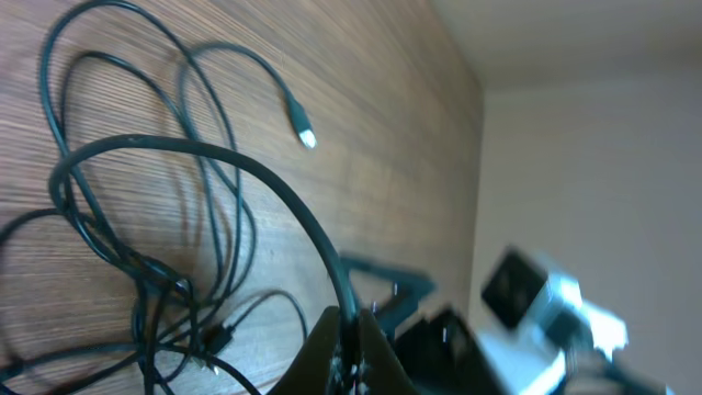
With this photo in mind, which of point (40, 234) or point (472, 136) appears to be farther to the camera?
point (472, 136)

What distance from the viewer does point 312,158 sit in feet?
1.120

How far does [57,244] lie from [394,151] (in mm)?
378

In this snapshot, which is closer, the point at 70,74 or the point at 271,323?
the point at 70,74

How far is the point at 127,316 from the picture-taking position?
208 mm

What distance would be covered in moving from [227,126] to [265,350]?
0.617 feet

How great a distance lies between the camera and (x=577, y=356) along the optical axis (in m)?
0.192

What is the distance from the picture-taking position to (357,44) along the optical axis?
39.7cm

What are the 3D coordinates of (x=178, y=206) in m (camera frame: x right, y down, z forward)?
(-0.114, 0.005, 0.232)

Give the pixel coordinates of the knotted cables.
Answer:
(154, 273)

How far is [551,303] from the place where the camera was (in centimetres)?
18.9

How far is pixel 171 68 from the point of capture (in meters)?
0.224

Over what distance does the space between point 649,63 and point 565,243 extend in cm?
38.2

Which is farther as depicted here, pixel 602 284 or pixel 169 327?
pixel 602 284

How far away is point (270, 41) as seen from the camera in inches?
11.46

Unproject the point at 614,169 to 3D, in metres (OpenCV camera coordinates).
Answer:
(0.539, -0.060, 0.723)

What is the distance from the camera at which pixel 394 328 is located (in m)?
0.255

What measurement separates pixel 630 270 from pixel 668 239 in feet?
0.282
